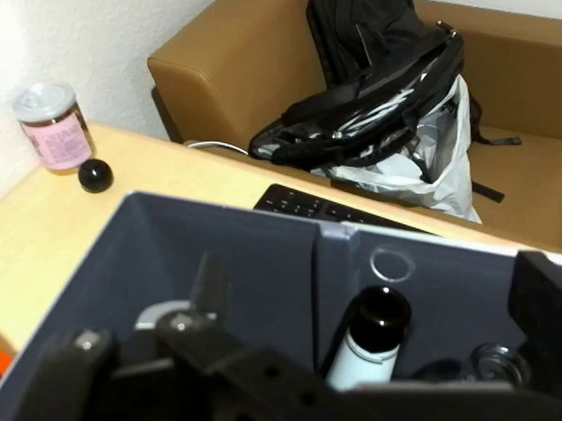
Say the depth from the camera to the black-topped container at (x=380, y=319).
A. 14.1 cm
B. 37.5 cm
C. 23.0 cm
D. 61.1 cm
C
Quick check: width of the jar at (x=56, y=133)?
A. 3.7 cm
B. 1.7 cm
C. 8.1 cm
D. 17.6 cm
C
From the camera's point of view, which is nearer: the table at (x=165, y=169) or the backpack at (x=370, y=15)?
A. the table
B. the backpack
A
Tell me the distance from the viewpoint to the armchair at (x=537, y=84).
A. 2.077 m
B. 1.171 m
B
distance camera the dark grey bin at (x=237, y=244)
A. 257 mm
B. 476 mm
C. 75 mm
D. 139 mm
A
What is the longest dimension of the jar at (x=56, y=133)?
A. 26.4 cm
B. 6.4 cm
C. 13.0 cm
C
